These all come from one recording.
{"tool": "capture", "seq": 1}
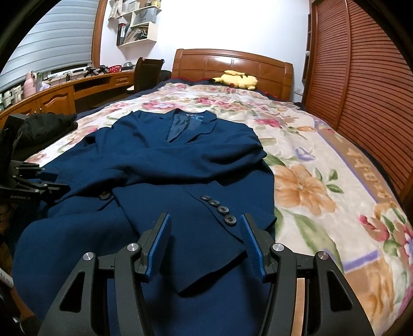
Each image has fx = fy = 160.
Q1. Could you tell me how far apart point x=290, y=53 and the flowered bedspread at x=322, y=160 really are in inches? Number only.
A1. 82.9

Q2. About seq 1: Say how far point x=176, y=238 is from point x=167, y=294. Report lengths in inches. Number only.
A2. 1.9

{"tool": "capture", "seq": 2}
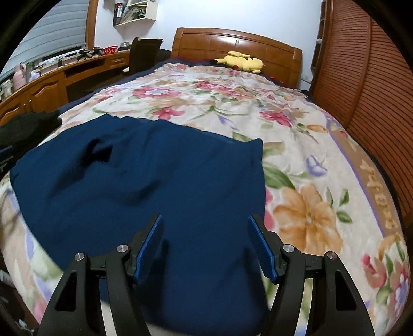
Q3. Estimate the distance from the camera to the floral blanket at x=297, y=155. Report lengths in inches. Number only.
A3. 11.6

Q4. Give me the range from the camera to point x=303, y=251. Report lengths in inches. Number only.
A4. 5.7

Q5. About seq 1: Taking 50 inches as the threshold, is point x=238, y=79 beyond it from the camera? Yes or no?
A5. yes

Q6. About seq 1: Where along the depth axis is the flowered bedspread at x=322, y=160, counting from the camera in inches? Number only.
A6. 14.1

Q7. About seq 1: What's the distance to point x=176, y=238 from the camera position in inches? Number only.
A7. 5.1

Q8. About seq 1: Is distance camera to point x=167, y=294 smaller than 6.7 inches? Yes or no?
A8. yes

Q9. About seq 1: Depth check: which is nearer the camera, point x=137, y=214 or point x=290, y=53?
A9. point x=137, y=214

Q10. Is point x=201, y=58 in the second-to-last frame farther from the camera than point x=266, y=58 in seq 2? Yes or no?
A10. yes

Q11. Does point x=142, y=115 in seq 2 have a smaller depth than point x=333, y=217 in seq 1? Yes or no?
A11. no

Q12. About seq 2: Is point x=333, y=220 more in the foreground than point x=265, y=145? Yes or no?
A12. yes

